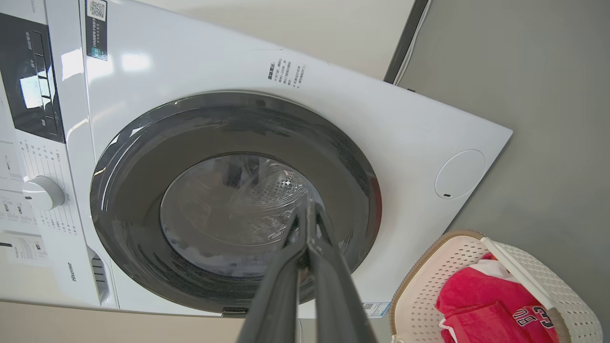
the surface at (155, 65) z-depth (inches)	11.3
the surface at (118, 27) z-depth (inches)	10.4
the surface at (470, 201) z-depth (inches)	17.2
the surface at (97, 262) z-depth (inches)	17.4
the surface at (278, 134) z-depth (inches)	12.4
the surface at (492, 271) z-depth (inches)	15.1
